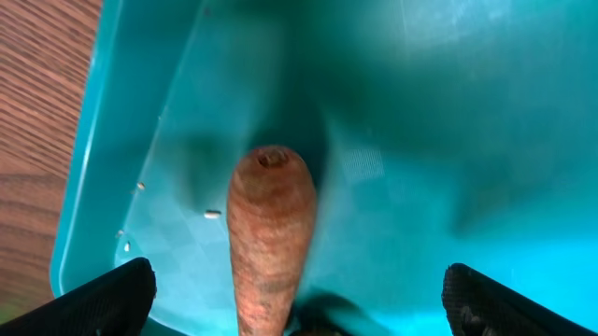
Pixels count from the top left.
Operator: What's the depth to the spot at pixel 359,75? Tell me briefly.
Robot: About 89 millimetres from the camera.
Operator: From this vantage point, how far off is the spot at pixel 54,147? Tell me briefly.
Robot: 111 millimetres.
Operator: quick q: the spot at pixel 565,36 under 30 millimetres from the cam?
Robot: nope
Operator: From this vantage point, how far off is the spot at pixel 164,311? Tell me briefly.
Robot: That's 143 millimetres.
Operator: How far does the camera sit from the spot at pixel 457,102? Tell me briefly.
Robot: That's 90 millimetres.
